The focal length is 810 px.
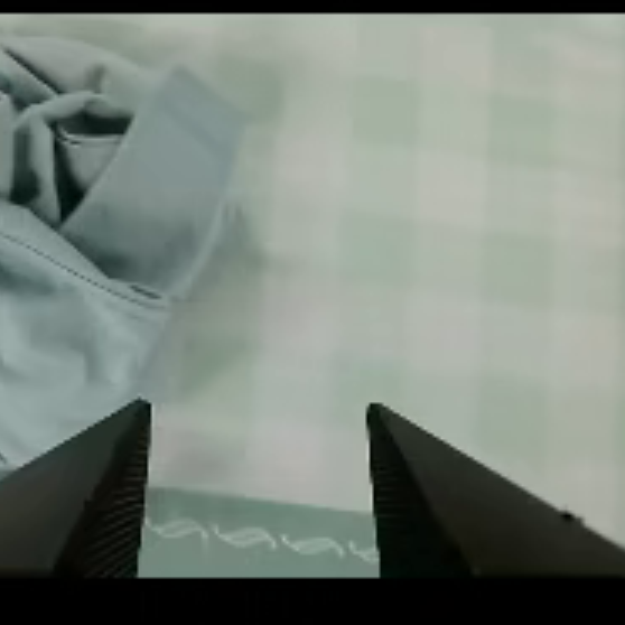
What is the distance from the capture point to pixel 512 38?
463 millimetres

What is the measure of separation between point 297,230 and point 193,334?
0.258 feet

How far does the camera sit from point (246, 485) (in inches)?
16.16

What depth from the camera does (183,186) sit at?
15.88 inches

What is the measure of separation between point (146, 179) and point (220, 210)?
4.1 centimetres

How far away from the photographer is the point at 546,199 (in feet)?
1.479

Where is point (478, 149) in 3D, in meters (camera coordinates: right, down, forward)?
(0.092, -0.090, 0.451)

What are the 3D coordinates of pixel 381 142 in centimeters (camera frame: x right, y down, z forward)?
(3.8, -9.3, 44.5)

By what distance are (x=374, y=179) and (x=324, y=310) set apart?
7.8cm

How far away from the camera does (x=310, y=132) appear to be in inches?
17.40

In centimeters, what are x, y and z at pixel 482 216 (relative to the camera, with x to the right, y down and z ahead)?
(9.2, -5.2, 44.5)

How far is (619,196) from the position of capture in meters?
0.456

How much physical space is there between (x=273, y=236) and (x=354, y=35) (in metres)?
0.126

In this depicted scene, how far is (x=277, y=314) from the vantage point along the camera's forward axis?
42.5cm

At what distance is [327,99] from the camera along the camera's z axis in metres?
0.447

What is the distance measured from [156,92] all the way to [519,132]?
201 mm

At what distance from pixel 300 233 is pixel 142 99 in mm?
107

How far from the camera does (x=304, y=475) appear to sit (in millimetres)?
415
